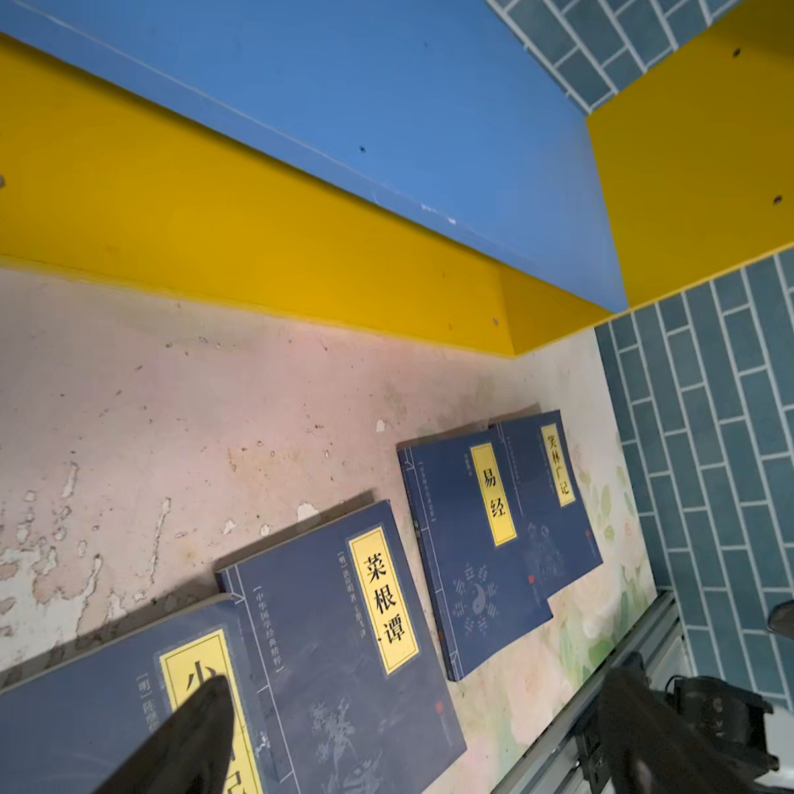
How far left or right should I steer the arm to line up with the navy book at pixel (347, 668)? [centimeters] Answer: left 4.2
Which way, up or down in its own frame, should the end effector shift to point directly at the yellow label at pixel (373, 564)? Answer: down
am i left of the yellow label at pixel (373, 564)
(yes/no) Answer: no
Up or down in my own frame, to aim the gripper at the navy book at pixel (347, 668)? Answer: down
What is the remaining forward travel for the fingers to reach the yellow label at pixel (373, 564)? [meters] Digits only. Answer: 0.187
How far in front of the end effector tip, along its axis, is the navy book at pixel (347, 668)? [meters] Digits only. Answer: 0.136
